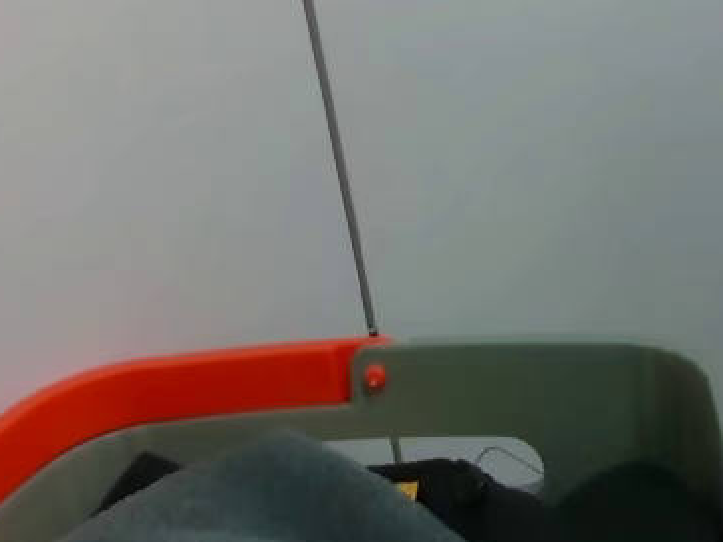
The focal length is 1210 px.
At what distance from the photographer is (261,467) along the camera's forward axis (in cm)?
36.0

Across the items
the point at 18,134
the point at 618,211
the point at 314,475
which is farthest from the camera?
the point at 618,211

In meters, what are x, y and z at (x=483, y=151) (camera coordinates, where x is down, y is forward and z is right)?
(-0.055, 0.553, 0.056)

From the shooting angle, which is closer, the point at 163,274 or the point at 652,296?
the point at 163,274

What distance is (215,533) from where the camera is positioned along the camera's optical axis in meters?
0.332

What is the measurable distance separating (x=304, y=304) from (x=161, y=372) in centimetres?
7.2

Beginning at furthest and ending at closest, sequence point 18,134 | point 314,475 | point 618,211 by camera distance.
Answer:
point 618,211 > point 18,134 > point 314,475

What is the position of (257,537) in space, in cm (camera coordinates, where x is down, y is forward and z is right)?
(7.5, 34.1, -2.9)

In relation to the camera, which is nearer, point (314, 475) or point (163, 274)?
point (314, 475)

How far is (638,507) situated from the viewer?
361mm

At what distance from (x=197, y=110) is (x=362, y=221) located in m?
0.093

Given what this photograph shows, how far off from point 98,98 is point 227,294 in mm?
98

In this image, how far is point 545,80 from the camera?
1.824 ft

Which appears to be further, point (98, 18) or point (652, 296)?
point (652, 296)

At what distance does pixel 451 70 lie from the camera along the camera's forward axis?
0.533 metres

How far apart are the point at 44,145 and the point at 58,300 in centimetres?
6.2

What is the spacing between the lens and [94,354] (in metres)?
0.495

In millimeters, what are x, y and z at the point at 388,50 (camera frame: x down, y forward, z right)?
(-94, 517, 11)

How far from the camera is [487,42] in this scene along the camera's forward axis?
53.7 cm

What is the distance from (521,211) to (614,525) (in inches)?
9.49

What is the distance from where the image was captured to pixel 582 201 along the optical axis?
1.923 feet

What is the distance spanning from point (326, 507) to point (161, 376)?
172 mm

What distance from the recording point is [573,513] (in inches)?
14.44
